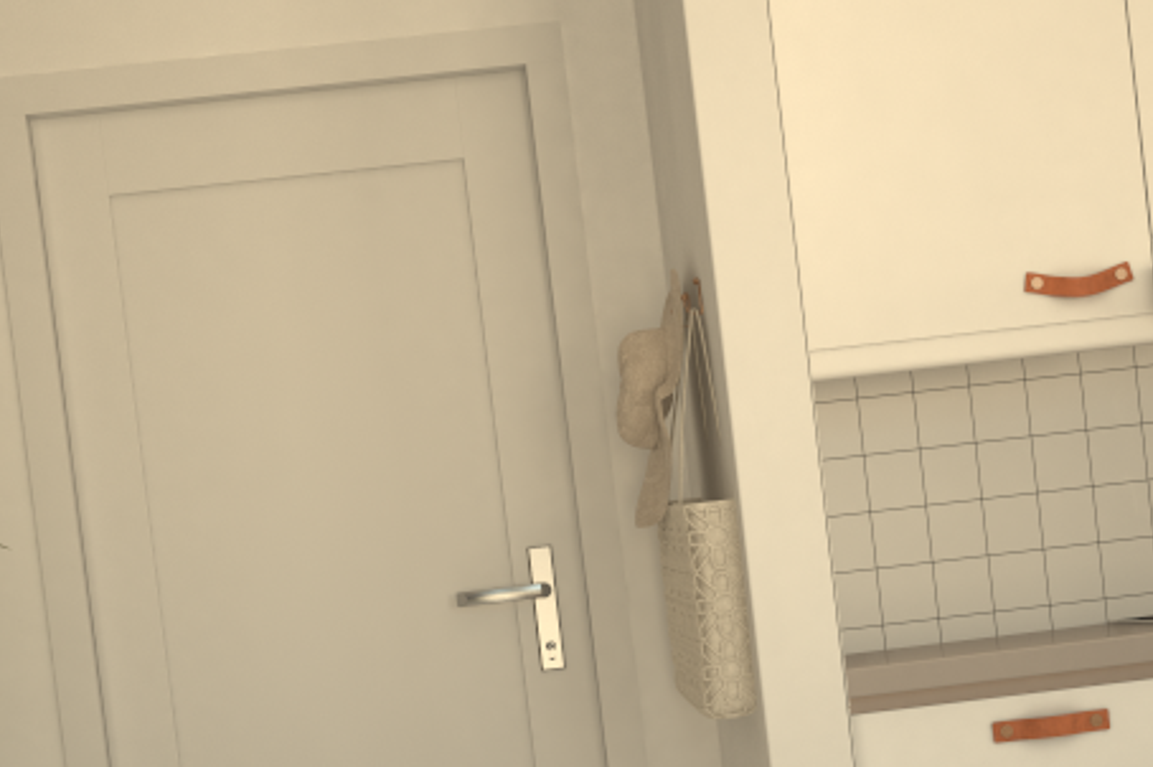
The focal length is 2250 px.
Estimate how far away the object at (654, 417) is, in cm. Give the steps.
Opposite edges: (689, 278), (640, 528)
Real span ~ 39.2 cm
Apparent span = sqrt((689 - 640)**2 + (528 - 278)**2) = 255 px
Distance from the camera = focal length * real span / apparent span = 2250 * 39.2 / 255 = 345.9 cm
